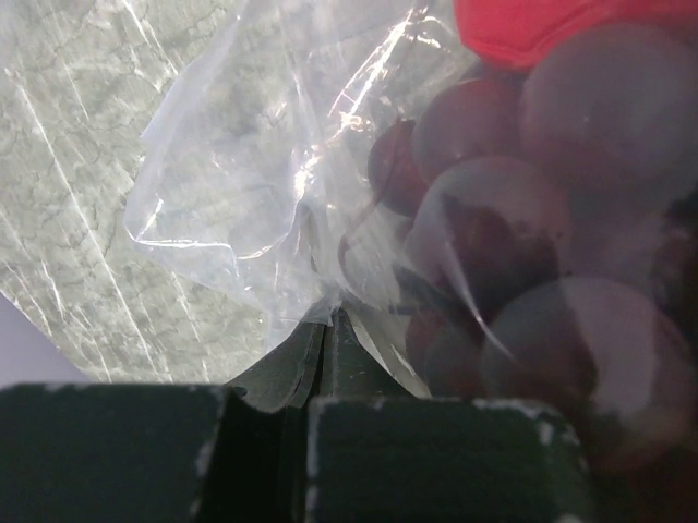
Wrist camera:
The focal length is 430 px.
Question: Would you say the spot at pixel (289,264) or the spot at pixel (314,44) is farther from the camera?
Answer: The spot at pixel (289,264)

